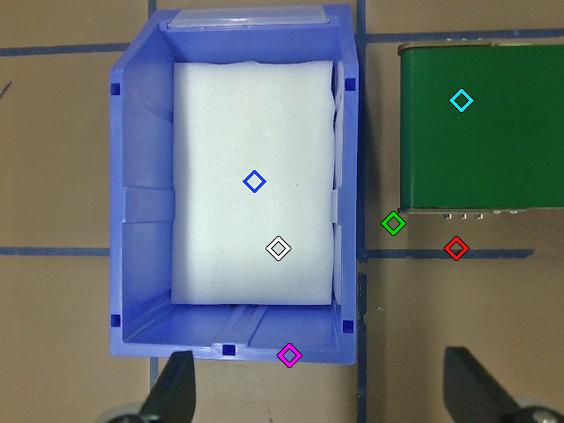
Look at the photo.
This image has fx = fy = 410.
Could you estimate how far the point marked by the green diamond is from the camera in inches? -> 17.6 inches.
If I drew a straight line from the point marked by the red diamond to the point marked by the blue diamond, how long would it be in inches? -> 9.0 inches.
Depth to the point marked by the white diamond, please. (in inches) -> 16.7 inches.
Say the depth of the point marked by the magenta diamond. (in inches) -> 12.7 inches.
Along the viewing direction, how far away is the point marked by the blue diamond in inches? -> 16.8 inches.
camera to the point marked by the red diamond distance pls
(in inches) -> 17.4 inches.
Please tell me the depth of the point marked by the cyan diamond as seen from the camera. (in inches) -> 14.6 inches.
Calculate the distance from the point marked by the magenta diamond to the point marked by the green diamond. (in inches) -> 7.8 inches.
